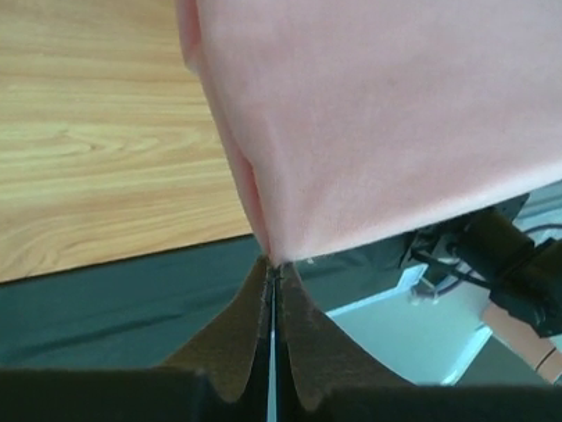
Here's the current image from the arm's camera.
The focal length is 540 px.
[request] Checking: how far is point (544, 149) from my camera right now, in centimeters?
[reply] approx. 20.9 cm
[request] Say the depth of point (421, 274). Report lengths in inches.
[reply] approx. 23.6 in
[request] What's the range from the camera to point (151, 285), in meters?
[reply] approx. 0.354 m
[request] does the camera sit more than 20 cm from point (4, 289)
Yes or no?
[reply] yes
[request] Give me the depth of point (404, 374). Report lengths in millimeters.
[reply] approx. 800 mm
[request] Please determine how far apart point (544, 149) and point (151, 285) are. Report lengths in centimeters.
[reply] approx. 24.7 cm
